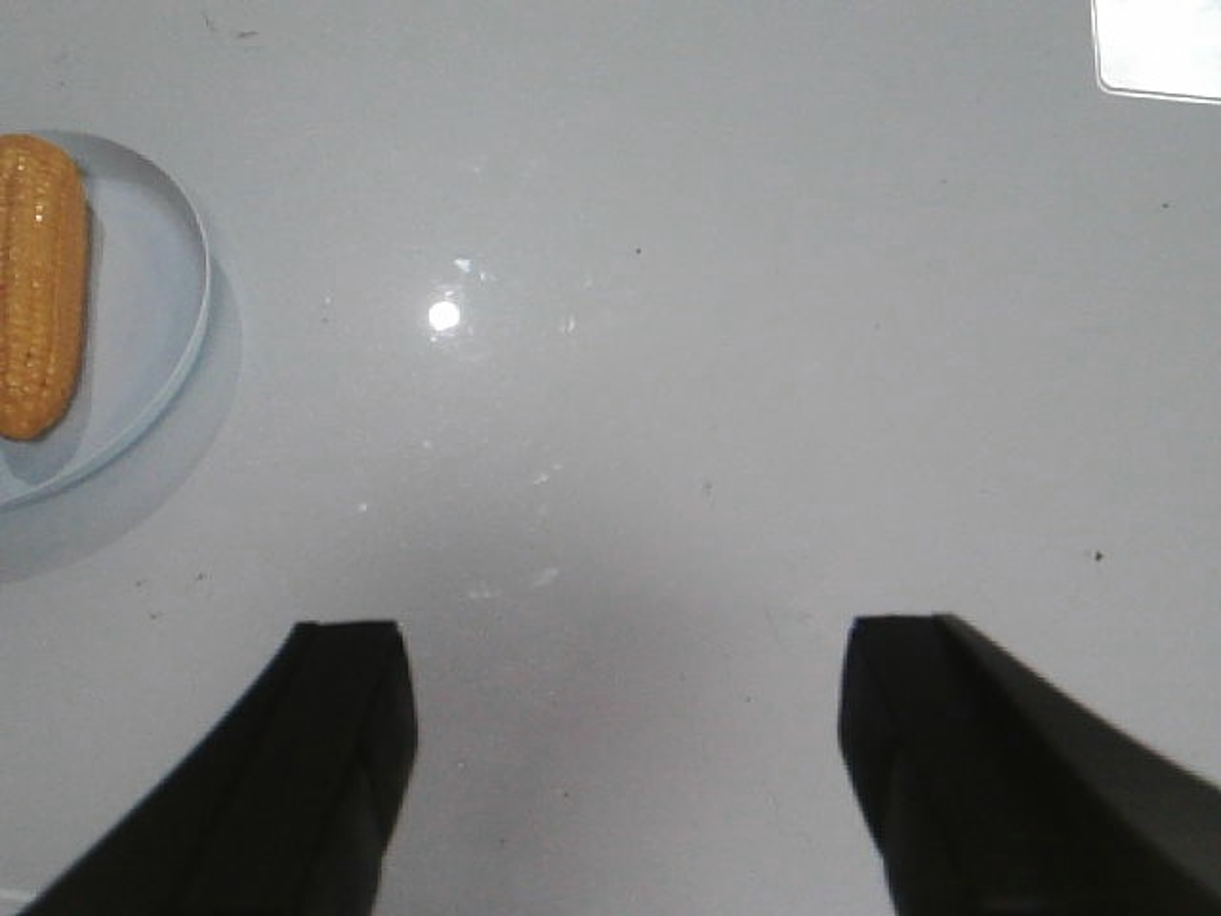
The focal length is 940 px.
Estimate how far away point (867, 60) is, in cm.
46.7
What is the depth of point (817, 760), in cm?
33.4
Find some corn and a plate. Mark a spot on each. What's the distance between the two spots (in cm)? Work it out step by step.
Corn: pixel (44, 220), depth: about 38.7 cm
Plate: pixel (149, 271), depth: about 41.9 cm
Offset across the image: about 3.1 cm
Depth offset = 41.9 - 38.7 = 3.2 cm
Distance = sqrt(offset across the image^2 + depth offset^2) = sqrt(3.1^2 + 3.2^2) = 4.5 cm
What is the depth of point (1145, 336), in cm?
40.2
